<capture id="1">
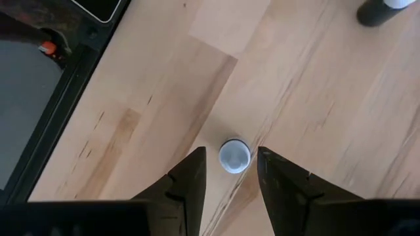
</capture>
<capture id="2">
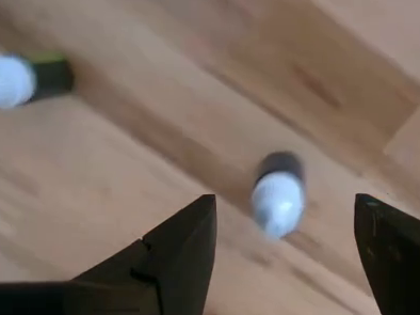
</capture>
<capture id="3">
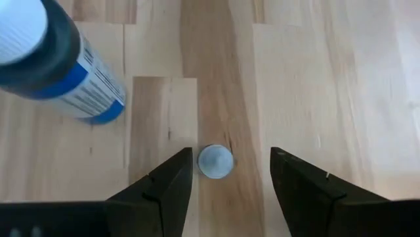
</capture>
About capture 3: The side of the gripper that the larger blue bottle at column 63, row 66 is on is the left.
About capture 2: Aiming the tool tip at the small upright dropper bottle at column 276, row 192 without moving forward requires 4 mm left and 3 mm up.
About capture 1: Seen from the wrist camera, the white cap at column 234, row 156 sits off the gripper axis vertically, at 7 mm down.
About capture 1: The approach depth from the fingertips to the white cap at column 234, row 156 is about 9 mm.
